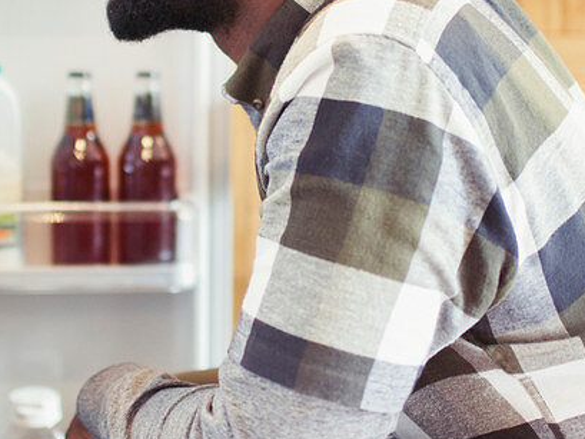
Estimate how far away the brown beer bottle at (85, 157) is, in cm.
147.9
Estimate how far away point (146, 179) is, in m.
1.479
